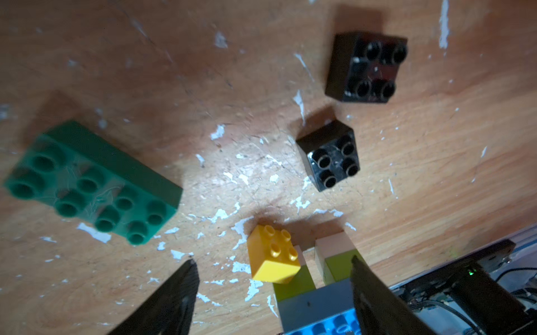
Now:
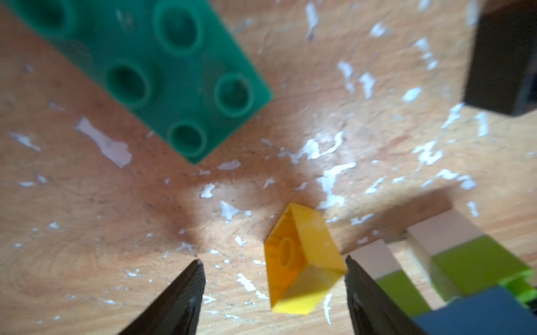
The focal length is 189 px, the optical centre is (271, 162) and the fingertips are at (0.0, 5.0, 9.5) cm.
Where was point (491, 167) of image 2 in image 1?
[349, 202]
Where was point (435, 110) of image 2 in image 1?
[293, 181]
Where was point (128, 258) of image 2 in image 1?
[115, 293]
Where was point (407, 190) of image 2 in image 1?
[296, 223]
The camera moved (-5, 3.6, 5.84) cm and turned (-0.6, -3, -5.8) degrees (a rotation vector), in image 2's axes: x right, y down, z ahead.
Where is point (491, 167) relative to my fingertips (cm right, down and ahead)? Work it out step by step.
In image 1: (349, 202)
Lens distortion: small
Corrected for the turn = (349, 202) rotated by (0.6, 3, 5.8) degrees = (356, 209)
Parallax in x = 356 - 491 = -135 px
Pixels from centre = 356 - 271 = 85 px
Depth = (focal length · move right - pixels from centre · move ahead) / parallax = (189 · (-5) - 85 · 5.84) / (-135) = (-945 - 496.4) / (-135) = -1441.4 / (-135) = 10.7 cm
Right of the camera = (x - centre x) · depth / focal length = (491 - 271) · 10.7 / 189 = 12.5 cm
Down from the camera = (y - centre y) · depth / focal length = (167 - 162) · 10.7 / 189 = 0.3 cm
Offset = (right, down, depth) - fingertips = (12.5, 0.3, 10.7) - (0.0, 5.0, 9.5) = (12.5, -4.7, 1.2) cm
Would closing now pinch that exact spot? no
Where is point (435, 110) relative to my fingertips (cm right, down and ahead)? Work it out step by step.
In image 1: (293, 181)
Lens distortion: small
Corrected for the turn = (293, 181) rotated by (0.6, 3, 5.8) degrees = (301, 182)
Parallax in x = 301 - 435 = -134 px
Pixels from centre = 301 - 271 = 30 px
Depth = (focal length · move right - pixels from centre · move ahead) / parallax = (189 · (-5) - 30 · 5.84) / (-134) = (-945 - 175.2) / (-134) = -1120.2 / (-134) = 8.4 cm
Right of the camera = (x - centre x) · depth / focal length = (435 - 271) · 8.4 / 189 = 7.3 cm
Down from the camera = (y - centre y) · depth / focal length = (110 - 162) · 8.4 / 189 = -2.3 cm
Offset = (right, down, depth) - fingertips = (7.3, -2.3, 8.4) - (0.0, 5.0, 9.5) = (7.3, -7.3, -1.1) cm
Would closing now pinch that exact spot? no
